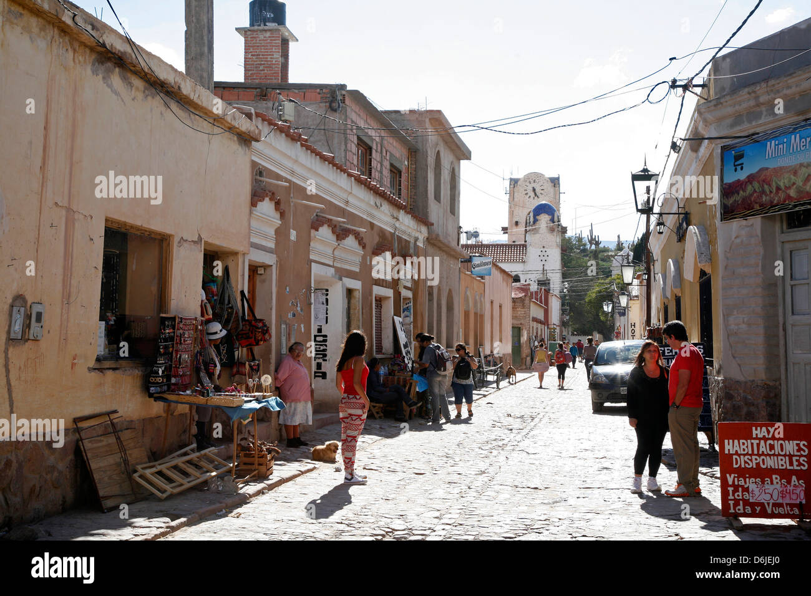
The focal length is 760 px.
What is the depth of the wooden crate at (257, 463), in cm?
833.6
